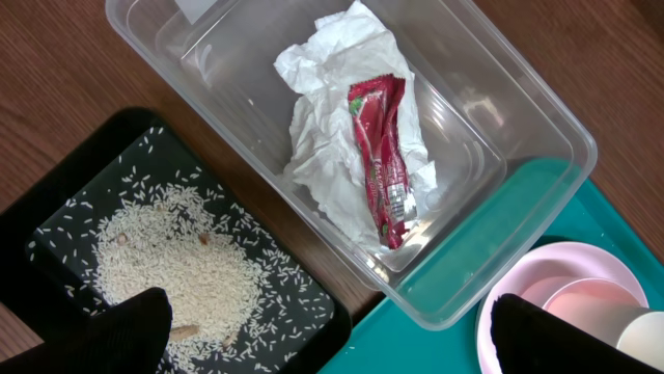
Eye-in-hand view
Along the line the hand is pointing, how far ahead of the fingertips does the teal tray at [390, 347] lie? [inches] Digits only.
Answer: 6.2
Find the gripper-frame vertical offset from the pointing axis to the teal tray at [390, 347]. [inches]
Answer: down: 8.4
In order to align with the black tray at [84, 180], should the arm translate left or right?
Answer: left
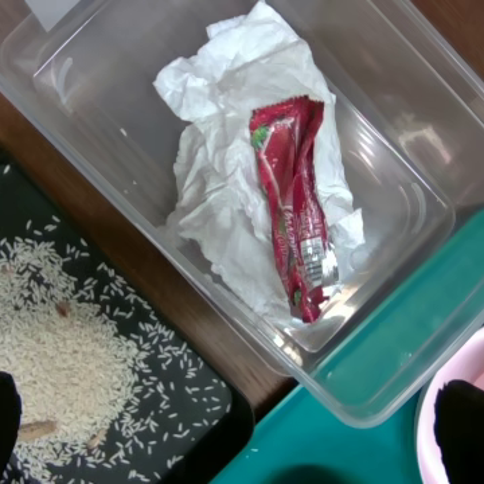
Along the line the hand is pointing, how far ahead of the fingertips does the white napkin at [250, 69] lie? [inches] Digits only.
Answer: 9.5
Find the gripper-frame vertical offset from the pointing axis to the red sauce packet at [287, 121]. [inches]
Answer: up: 0.8
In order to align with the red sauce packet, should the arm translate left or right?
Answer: right
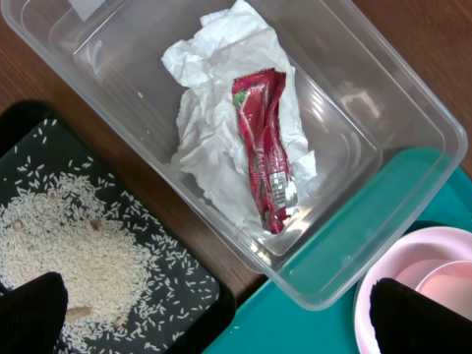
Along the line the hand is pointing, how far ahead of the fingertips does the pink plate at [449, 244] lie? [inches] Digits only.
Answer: 8.2
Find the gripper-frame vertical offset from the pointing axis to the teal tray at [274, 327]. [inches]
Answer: down: 8.4
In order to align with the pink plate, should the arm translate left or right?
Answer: right
